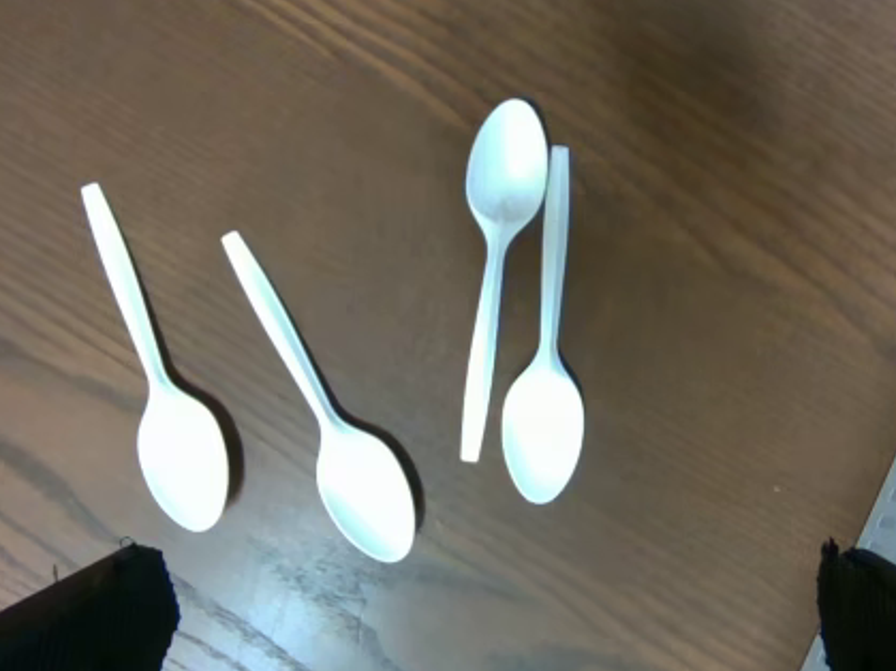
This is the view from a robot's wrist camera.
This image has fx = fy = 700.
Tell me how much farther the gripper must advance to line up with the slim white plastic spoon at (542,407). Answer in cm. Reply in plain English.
20.2 centimeters or so.
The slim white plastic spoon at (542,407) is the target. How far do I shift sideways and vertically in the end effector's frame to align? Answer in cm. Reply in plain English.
Move the gripper 2.5 centimeters to the right and 9.5 centimeters down.
